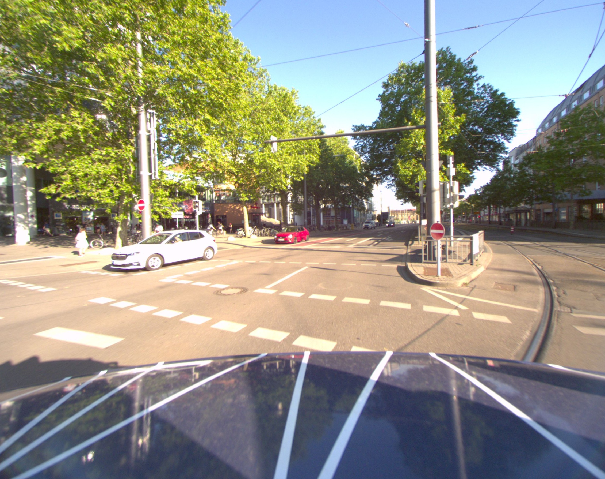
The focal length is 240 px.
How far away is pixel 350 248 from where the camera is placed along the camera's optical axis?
16727mm

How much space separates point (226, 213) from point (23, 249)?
3899 centimetres

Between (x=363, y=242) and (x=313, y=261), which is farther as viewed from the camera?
(x=363, y=242)

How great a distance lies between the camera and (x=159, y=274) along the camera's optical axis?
9172 millimetres

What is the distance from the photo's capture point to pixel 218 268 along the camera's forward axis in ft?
32.5

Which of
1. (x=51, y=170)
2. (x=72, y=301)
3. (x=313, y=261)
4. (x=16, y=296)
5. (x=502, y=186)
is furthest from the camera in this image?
(x=502, y=186)

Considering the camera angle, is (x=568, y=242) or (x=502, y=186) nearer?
(x=568, y=242)

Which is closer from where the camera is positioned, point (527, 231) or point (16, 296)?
point (16, 296)

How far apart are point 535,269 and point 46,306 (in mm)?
14257

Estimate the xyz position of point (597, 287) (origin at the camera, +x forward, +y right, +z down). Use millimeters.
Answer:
(6144, 7574, 1229)

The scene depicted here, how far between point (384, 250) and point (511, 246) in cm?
923

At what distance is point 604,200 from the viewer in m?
35.7

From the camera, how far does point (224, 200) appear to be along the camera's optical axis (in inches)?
2275

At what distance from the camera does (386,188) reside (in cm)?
4164

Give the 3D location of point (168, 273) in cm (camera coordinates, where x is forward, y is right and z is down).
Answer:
(904, -487, 124)

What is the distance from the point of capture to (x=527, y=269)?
8.53m

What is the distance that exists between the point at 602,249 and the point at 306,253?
17.0 metres

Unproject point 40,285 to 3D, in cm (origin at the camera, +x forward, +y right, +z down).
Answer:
(791, -825, 142)

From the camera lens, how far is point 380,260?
36.2ft

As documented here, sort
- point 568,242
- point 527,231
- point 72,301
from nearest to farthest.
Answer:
point 72,301 < point 568,242 < point 527,231

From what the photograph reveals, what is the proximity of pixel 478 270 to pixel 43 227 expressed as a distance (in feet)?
155

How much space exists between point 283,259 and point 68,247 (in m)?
20.5

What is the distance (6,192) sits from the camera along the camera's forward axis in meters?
29.2
